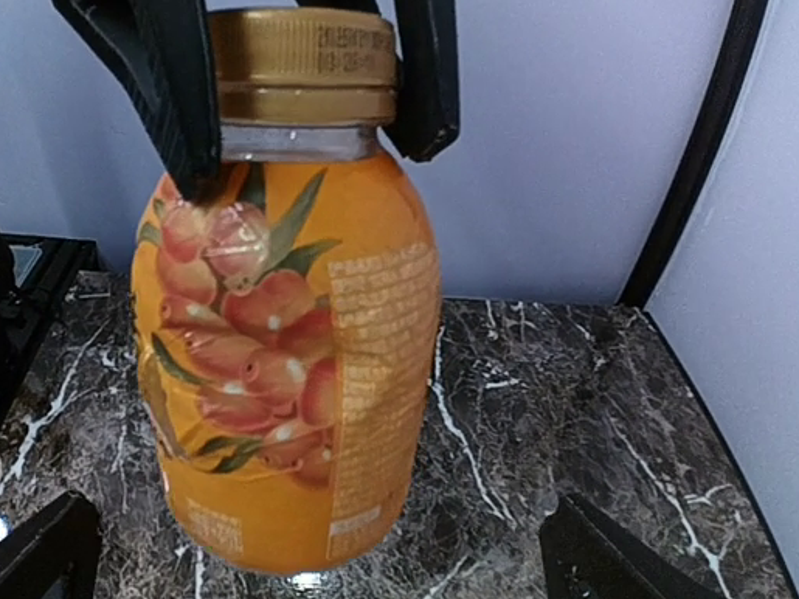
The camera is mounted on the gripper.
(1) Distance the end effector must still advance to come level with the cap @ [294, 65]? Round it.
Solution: Roughly 0.02 m ahead of the tips.
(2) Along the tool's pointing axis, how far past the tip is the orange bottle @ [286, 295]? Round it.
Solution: I'd say 0.01 m.
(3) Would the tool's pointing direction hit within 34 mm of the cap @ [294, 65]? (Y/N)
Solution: N
